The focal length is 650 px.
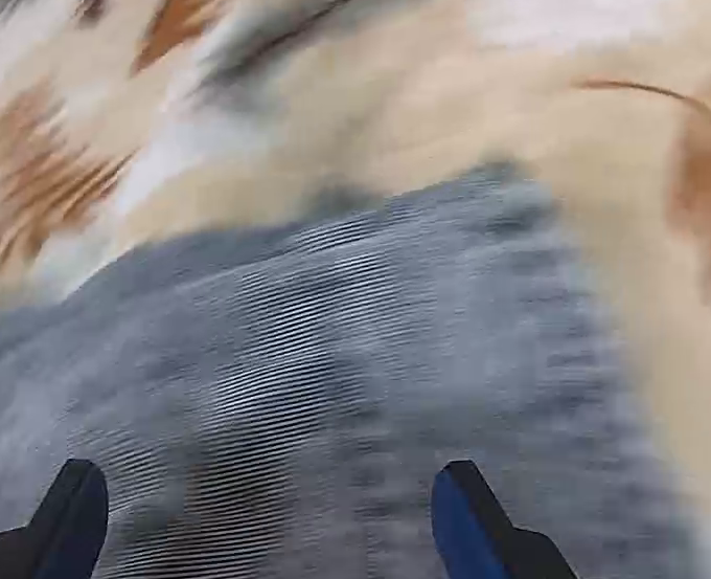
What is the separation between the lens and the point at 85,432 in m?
0.155

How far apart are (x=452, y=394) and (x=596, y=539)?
47mm

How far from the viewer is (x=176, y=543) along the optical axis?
13.3 centimetres

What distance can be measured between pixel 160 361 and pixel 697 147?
174 mm

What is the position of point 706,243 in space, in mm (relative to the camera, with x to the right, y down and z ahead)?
(100, -13, 163)

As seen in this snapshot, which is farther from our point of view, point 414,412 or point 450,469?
point 414,412

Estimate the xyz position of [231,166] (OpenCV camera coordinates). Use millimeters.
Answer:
(-37, -37, 188)

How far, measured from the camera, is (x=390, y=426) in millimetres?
141

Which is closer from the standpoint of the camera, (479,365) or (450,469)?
(450,469)

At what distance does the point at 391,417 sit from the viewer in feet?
0.468

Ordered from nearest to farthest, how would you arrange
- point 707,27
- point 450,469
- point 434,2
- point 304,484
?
point 450,469 < point 304,484 < point 707,27 < point 434,2

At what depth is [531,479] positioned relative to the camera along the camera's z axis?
0.130 metres

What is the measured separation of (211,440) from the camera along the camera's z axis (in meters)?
0.146

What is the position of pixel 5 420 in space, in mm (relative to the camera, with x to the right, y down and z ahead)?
(-104, 40, 170)

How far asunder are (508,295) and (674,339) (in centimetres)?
4.7

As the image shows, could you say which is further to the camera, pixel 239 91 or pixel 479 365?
pixel 239 91

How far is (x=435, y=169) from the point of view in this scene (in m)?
0.204

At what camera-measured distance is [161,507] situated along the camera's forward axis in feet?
0.453

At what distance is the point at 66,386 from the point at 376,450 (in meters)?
0.090

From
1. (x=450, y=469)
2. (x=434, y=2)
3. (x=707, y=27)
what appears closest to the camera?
(x=450, y=469)

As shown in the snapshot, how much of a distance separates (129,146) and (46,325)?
102 mm

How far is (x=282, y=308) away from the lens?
0.533ft

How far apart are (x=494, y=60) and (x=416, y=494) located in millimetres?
163
